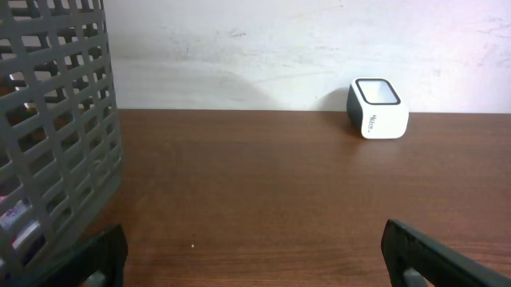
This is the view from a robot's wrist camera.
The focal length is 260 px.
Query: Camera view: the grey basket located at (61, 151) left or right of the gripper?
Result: left
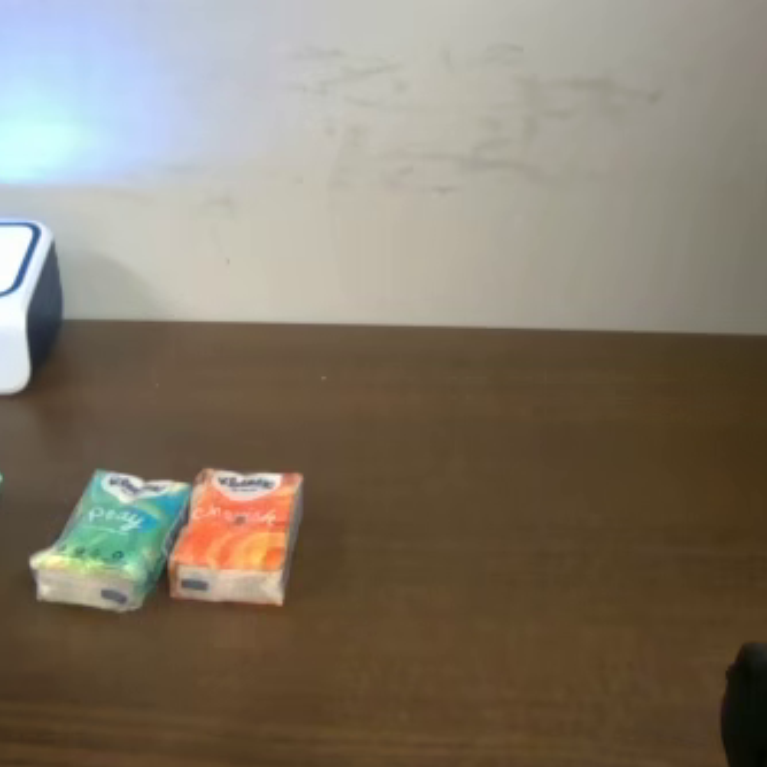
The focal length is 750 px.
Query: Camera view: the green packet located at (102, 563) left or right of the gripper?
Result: left
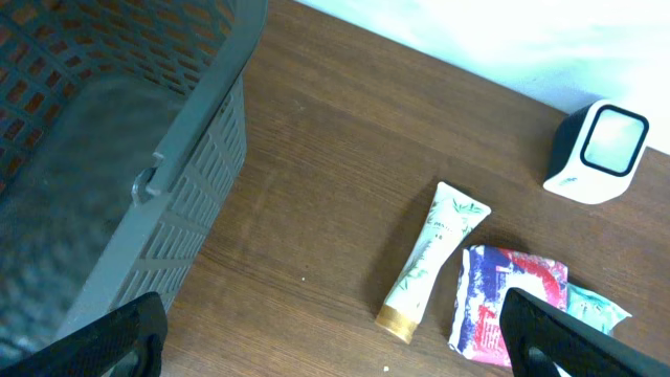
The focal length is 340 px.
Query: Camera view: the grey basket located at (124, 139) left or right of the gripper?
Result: left
